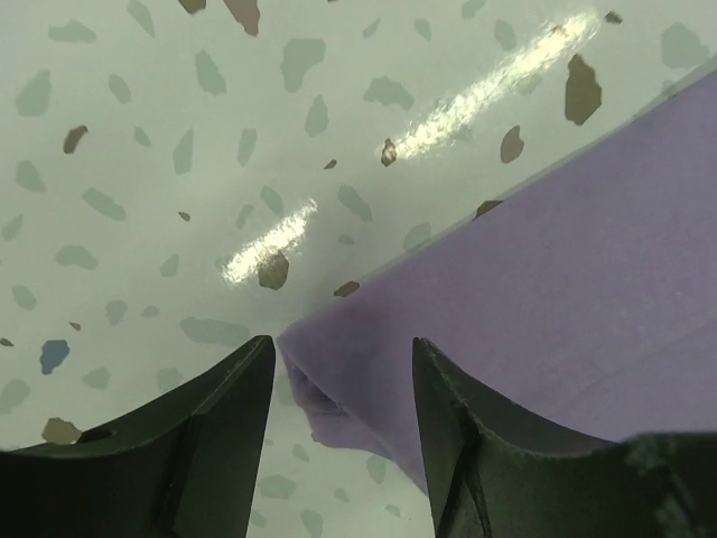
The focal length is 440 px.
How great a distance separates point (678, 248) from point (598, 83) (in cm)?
7.3

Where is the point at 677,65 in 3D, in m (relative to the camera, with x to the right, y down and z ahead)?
(0.117, -0.078, 0.162)

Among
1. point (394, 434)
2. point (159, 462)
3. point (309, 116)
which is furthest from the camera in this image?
point (394, 434)

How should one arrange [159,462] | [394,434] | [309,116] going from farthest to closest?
[394,434]
[309,116]
[159,462]

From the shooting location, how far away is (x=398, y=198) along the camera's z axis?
176 mm

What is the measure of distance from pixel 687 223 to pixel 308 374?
16.5 centimetres

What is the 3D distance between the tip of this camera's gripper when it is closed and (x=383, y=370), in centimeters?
4.5

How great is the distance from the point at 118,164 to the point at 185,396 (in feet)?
0.423

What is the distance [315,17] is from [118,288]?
138mm

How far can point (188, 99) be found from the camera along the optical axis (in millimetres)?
172

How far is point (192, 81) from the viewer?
17.0cm

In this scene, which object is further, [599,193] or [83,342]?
[83,342]

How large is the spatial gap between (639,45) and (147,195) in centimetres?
20.1

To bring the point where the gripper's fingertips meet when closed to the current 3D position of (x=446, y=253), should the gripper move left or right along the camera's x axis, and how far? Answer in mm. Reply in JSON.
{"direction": "right", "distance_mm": 41}

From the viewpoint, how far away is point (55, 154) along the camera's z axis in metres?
0.178

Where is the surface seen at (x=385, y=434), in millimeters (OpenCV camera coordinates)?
(9, 72, 193)

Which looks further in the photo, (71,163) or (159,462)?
(71,163)

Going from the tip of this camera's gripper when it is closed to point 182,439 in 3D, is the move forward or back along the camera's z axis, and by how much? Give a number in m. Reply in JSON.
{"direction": "back", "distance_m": 0.077}

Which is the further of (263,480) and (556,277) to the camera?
(263,480)

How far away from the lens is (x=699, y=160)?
16.7 cm

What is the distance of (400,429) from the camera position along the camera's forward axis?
0.631ft

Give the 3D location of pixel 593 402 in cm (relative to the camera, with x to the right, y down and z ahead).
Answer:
(9.9, 5.7, 18.8)

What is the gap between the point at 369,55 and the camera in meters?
0.166

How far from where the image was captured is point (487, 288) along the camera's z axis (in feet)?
0.590

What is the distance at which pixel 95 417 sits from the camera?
0.201m

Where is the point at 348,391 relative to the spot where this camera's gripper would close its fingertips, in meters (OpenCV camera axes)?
(0.001, 0.027, 0.040)

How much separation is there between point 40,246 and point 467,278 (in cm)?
18.3
